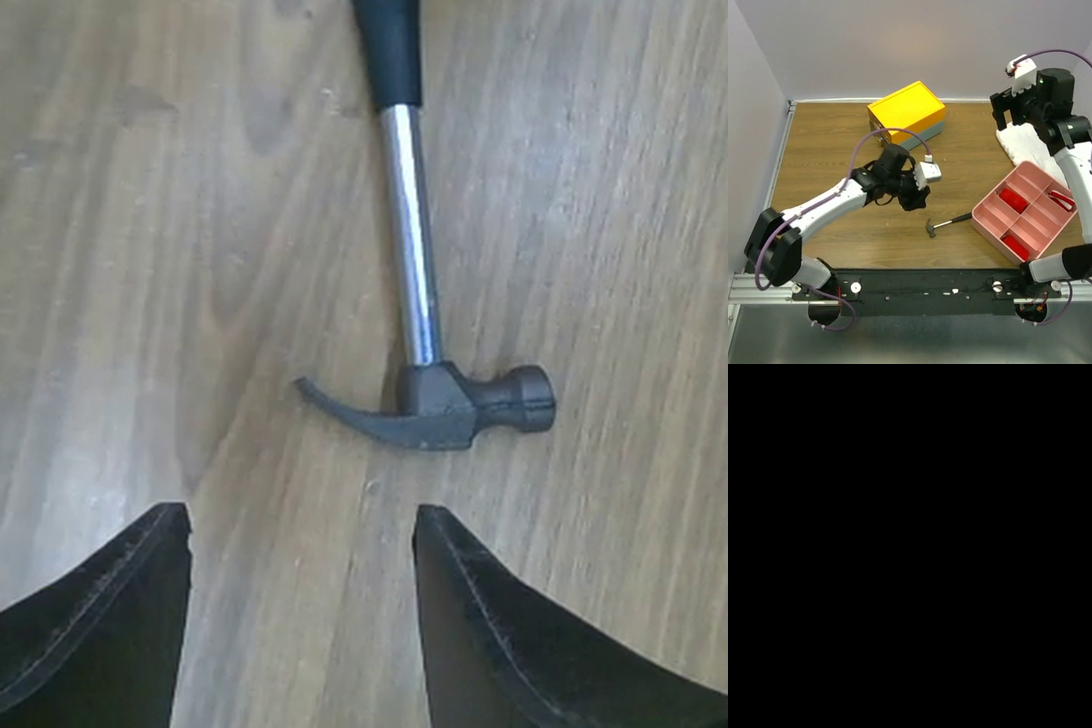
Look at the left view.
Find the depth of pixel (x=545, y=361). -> Somewhere near 24.6 cm.
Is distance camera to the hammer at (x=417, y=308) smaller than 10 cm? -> No
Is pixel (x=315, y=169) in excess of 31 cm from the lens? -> No
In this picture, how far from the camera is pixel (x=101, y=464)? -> I'd say 23.5 cm.
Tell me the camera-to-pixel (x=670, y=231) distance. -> About 24.9 cm.
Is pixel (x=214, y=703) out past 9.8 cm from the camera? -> Yes
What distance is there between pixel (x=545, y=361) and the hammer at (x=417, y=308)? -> 4.0 cm
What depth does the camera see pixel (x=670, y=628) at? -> Approximately 25.2 cm.
